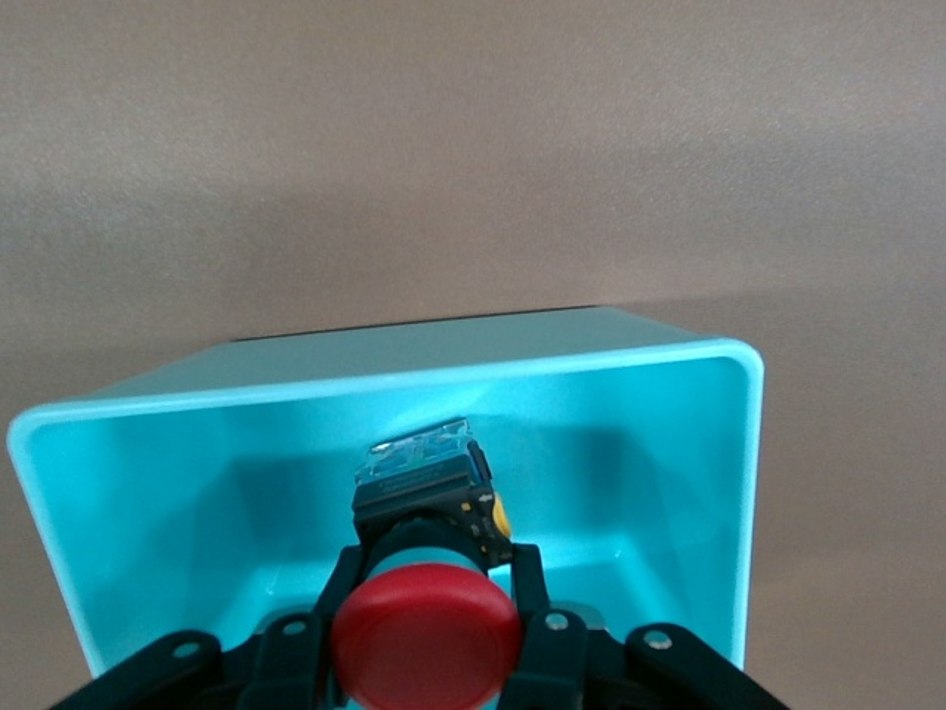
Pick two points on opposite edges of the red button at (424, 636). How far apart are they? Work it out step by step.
True size ≈ 3.8 cm
Edges: (331, 636), (522, 636)
Apparent size = 522 − 331 = 191 px
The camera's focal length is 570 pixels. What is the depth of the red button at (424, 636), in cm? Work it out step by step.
Distance = focal length × true size ÷ apparent size = 570 × 3.8 ÷ 191 = 11.3 cm
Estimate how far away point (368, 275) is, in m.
0.171
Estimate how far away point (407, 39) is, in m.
0.153
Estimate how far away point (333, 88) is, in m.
0.155
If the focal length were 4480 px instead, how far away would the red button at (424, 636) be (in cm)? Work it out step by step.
Distance = focal length × true size ÷ apparent size = 4480 × 3.8 ÷ 191 = 89.1 cm
